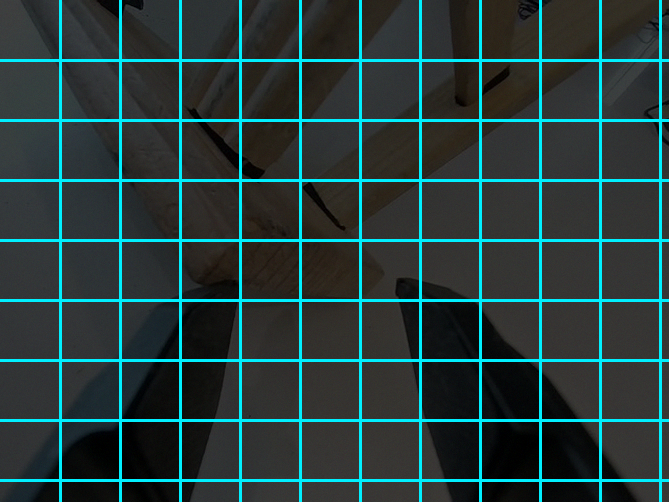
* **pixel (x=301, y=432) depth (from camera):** 141 millimeters
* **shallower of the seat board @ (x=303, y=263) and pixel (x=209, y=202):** pixel (x=209, y=202)
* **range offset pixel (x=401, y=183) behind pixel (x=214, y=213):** 82 millimeters
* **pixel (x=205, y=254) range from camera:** 84 millimeters
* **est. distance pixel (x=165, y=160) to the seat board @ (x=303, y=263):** 51 millimeters
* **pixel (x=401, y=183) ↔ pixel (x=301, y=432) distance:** 131 millimeters
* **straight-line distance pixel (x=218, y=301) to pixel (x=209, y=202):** 27 millimeters
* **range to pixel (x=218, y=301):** 81 millimeters
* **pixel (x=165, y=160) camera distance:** 91 millimeters
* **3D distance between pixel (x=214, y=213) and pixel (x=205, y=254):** 11 millimeters
